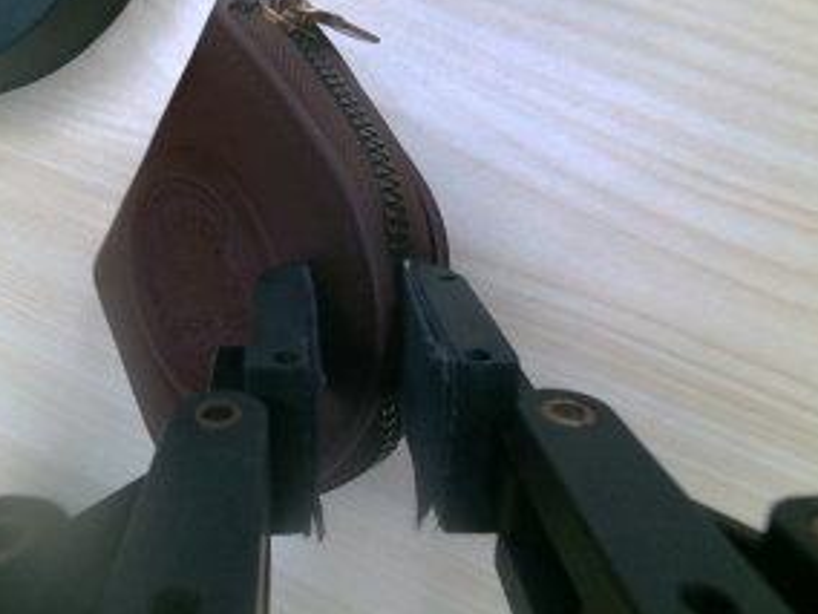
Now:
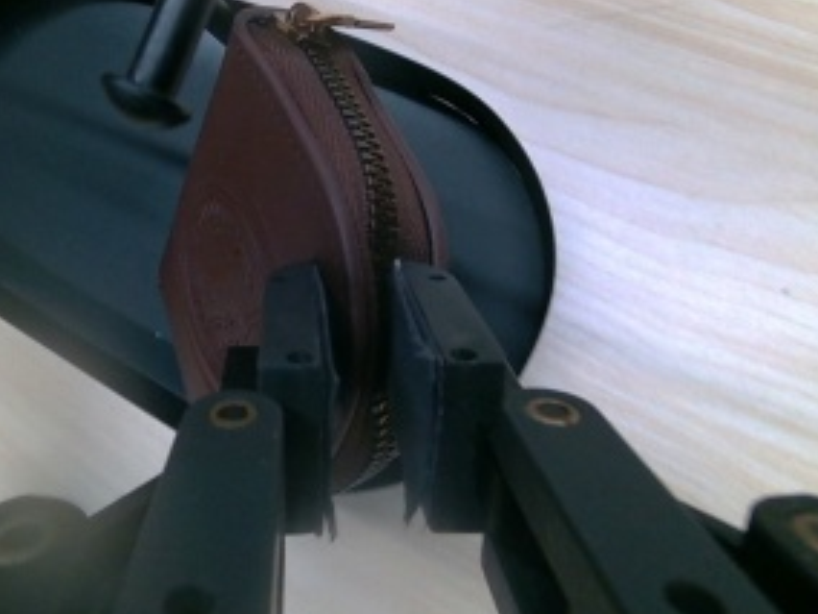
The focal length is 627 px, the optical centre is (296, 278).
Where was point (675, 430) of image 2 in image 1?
out of view
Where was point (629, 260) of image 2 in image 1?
out of view
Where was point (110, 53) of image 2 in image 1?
out of view
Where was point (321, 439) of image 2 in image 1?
on the gripper
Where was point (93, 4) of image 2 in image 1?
out of view
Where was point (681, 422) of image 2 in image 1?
out of view
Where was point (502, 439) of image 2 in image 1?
on the gripper
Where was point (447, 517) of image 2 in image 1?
on the gripper
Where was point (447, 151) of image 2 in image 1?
out of view
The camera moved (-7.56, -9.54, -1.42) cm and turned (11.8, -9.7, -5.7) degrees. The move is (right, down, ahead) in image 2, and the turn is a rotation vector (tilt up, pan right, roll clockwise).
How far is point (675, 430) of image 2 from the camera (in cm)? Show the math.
Same point in image 1: out of view, so can't triangulate
Depth by eye ≈ 20.2 cm
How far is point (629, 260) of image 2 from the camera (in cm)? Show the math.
Same point in image 1: out of view, so can't triangulate
Depth by eye ≈ 21.1 cm
